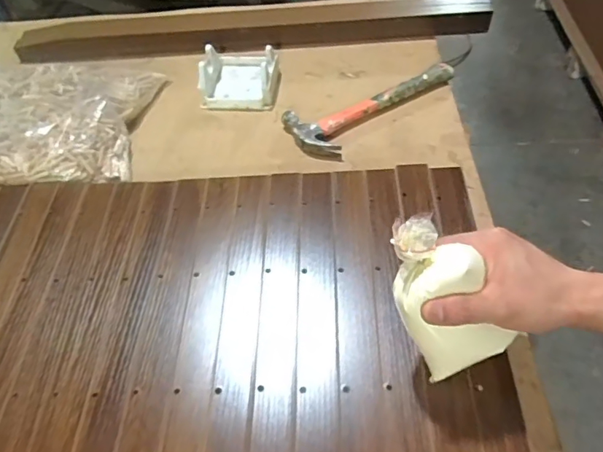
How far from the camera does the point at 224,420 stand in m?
0.436

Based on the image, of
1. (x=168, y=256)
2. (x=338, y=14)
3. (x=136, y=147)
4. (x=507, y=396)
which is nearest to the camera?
(x=507, y=396)

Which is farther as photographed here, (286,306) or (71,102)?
(71,102)

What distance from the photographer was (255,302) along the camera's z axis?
50.6 cm

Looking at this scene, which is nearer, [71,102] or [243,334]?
[243,334]

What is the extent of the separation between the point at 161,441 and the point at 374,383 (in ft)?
0.640

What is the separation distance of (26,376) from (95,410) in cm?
8.3

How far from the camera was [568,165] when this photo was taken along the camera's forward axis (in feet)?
5.601

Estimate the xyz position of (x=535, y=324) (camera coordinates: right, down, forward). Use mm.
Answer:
(174, 73, 362)

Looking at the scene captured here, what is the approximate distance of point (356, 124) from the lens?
0.694 metres

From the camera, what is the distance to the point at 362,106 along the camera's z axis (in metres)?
0.681

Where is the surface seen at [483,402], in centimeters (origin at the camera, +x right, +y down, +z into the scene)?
(15.9, 15.4, 42.4)

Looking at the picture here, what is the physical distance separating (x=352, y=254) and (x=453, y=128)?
0.848 ft

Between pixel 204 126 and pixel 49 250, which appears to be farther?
pixel 204 126

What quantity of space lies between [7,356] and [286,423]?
0.289 metres

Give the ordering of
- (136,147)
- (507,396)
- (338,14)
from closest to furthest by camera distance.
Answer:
(507,396) < (136,147) < (338,14)

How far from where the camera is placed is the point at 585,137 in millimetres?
1769

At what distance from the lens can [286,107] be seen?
2.371 feet

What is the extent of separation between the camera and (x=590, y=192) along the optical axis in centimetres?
163.8

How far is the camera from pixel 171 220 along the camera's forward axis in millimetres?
576

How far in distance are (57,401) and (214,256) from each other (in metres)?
0.204

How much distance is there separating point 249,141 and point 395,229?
35.8cm

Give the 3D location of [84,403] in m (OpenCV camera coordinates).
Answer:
(-0.202, 0.166, 0.453)
